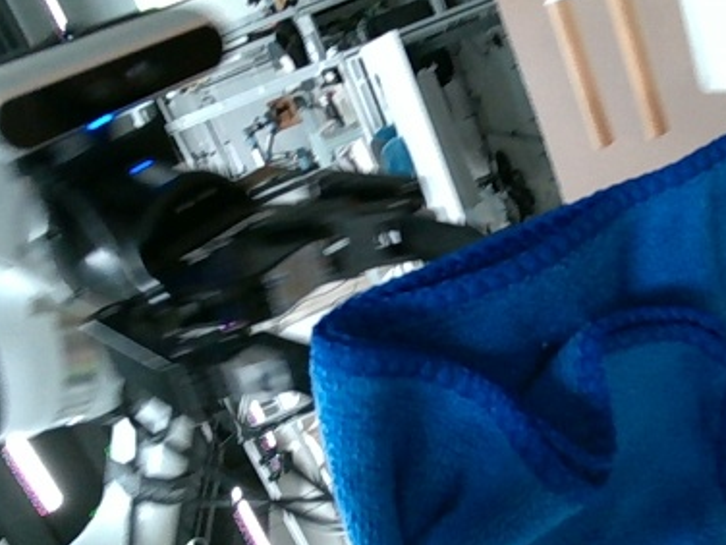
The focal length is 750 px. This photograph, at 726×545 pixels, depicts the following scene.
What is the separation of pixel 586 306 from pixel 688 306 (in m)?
0.026

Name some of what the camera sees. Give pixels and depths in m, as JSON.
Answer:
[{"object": "towel", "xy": [614, 449], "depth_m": 0.148}]

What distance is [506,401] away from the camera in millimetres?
140

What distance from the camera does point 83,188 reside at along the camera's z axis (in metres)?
0.292

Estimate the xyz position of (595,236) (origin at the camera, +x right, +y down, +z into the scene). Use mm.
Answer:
(49, -7, 153)

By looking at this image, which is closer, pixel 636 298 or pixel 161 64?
pixel 636 298

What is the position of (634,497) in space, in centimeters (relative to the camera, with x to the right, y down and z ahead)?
(6.0, 5.0, 15.7)

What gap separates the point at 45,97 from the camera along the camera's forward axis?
0.274 metres

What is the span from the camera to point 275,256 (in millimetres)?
290

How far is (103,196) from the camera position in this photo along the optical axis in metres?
0.290

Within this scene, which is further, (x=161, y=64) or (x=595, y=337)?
(x=161, y=64)

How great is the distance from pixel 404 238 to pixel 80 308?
0.129m

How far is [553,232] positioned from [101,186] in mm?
196

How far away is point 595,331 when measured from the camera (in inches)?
5.94

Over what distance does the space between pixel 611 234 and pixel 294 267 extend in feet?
0.520

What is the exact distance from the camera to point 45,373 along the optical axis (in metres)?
0.308

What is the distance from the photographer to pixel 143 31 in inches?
11.36

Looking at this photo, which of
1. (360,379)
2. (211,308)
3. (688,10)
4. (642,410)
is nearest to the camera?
(360,379)
